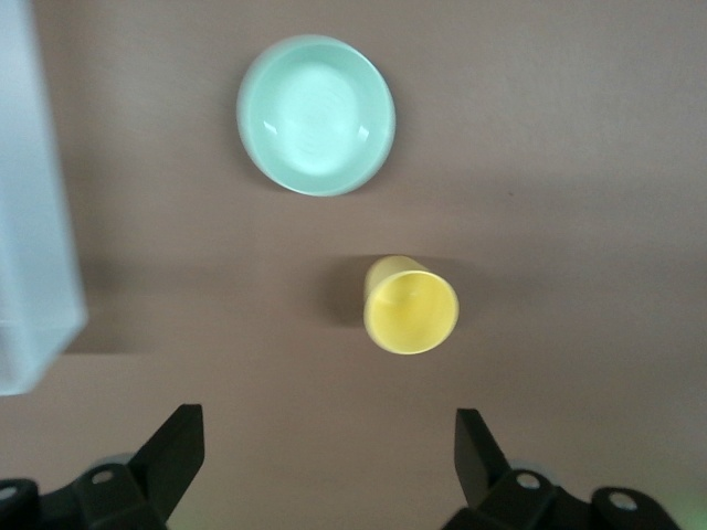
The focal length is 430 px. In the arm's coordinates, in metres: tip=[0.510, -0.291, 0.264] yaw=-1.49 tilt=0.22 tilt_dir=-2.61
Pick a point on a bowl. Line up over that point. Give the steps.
Bowl: pixel (316, 115)
Where the gripper would land: (319, 257)
Offset right in the image ≈ 0.003 m
Offset up in the image ≈ 0.133 m
Image right, in the arm's axes = (cos(yaw), sin(yaw)) = (cos(-1.49), sin(-1.49)) = (0.081, -0.997)
Image up, in the arm's axes = (-sin(yaw), cos(yaw)) = (0.997, 0.081)
Move = offset right × image right + offset up × image up = 0.003 × (0.081, -0.997) + 0.133 × (0.997, 0.081) = (0.133, 0.008) m
Target = tip + move = (0.510, -0.291) + (0.133, 0.008) = (0.643, -0.283) m
Length of the move = √(0.133² + 0.008²) = 0.133 m
Lined up already (within 0.02 m)? 0.133 ≥ 0.02, so no
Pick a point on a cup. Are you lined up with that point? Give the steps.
Cup: pixel (411, 307)
Where the gripper would land: (319, 257)
Offset right in the image ≈ 0.085 m
Offset up in the image ≈ -0.045 m
Image right, in the arm's axes = (cos(yaw), sin(yaw)) = (cos(-1.49), sin(-1.49)) = (0.081, -0.997)
Image up, in the arm's axes = (-sin(yaw), cos(yaw)) = (0.997, 0.081)
Move = offset right × image right + offset up × image up = 0.085 × (0.081, -0.997) + (-0.045) × (0.997, 0.081) = (-0.038, -0.088) m
Target = tip + move = (0.510, -0.291) + (-0.038, -0.088) = (0.472, -0.379) m
Length of the move = √((-0.038)² + (-0.088)²) = 0.096 m
Lined up (within 0.02 m)? 0.096 ≥ 0.02, so no
